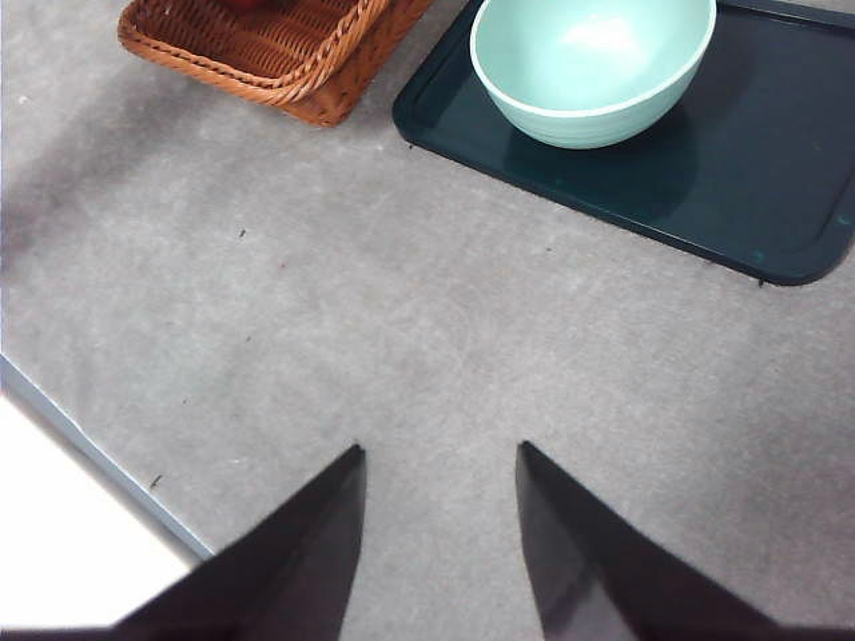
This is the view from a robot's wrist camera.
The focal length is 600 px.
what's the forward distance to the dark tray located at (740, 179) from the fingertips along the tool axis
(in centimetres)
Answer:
20.8 centimetres
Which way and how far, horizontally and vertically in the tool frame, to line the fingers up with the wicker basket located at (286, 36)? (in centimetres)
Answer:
11.1 centimetres to the left, then 10.4 centimetres up
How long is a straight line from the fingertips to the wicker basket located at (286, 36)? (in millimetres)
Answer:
414 millimetres
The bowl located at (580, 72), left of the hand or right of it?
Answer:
Right
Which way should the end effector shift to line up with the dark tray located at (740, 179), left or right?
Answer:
Right
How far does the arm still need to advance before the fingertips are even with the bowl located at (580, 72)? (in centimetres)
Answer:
28.3 centimetres
